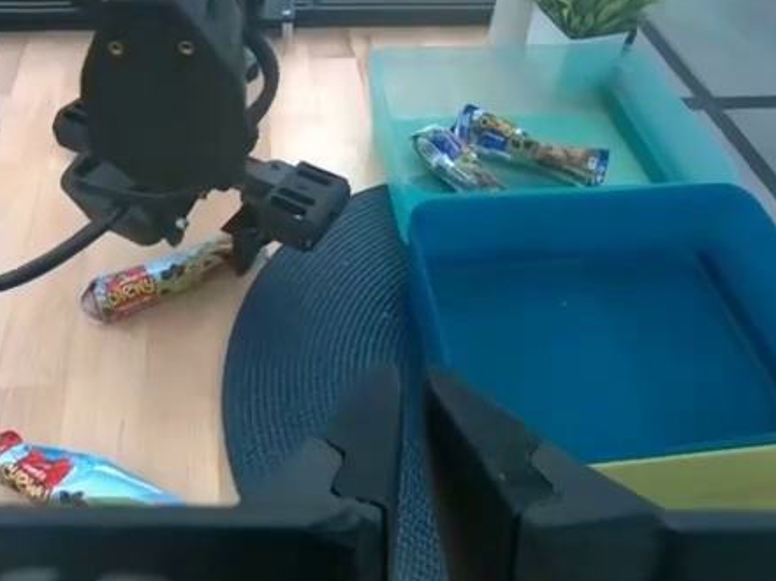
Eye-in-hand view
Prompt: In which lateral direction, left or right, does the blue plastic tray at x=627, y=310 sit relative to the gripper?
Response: right

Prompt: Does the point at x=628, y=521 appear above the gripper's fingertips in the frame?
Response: no

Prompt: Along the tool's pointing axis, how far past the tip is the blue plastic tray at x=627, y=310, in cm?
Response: 31.0

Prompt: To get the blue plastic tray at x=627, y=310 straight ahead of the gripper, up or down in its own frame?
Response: down

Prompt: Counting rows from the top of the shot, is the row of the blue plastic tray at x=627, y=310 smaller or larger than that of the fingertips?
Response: smaller

